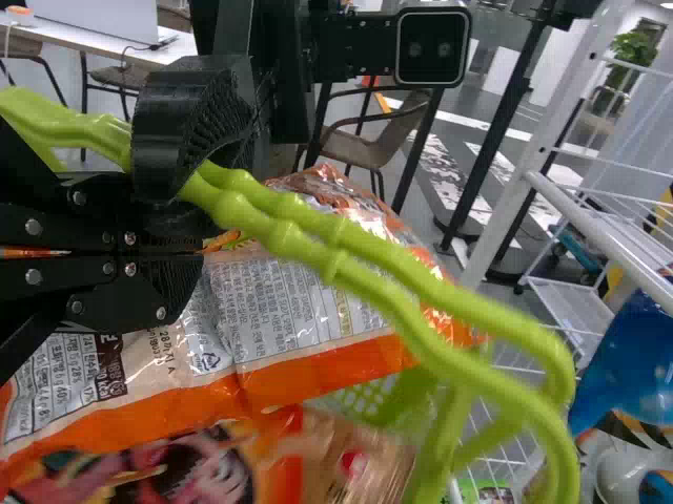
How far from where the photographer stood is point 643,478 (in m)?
0.313

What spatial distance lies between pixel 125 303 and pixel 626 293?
2.269 m

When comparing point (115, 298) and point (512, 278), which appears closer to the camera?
point (115, 298)

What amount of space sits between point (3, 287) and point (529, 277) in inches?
86.17

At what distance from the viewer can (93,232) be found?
13.2cm

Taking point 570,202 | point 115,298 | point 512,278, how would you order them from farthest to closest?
1. point 512,278
2. point 570,202
3. point 115,298

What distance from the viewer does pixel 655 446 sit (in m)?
0.315

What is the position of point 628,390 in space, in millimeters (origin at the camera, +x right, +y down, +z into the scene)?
(241, 119, 345)

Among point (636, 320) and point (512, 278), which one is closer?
point (636, 320)

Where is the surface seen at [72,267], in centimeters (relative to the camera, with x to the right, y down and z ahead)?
(-7.9, 0.5, 12.1)

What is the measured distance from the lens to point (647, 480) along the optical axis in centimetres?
31.0

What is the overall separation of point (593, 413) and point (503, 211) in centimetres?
20.0

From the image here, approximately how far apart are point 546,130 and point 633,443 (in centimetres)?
26.3

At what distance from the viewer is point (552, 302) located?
1911 millimetres

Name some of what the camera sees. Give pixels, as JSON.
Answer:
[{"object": "paired handles", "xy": [422, 303]}, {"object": "silver-and-orange snack bag", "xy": [289, 303]}]

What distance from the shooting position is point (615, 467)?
0.330 m

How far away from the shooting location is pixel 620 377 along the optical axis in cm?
35.5

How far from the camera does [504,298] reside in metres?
1.986
